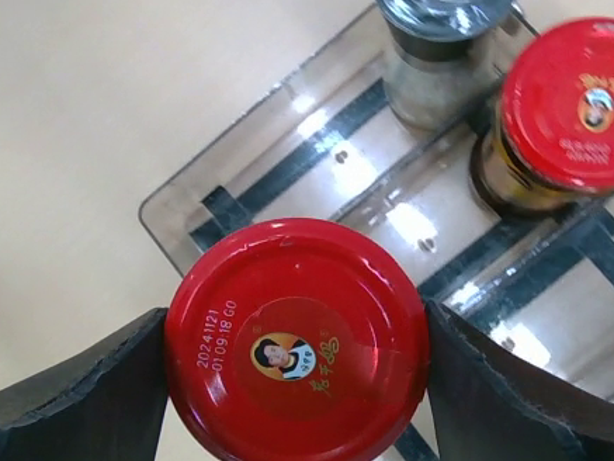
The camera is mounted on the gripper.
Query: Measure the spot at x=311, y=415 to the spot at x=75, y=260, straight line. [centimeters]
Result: 30.9 centimeters
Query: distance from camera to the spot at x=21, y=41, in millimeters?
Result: 416 millimeters
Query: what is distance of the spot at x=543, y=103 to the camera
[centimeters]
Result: 20.7 centimeters
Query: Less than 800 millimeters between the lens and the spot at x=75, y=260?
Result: yes
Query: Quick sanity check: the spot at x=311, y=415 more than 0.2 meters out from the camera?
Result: no
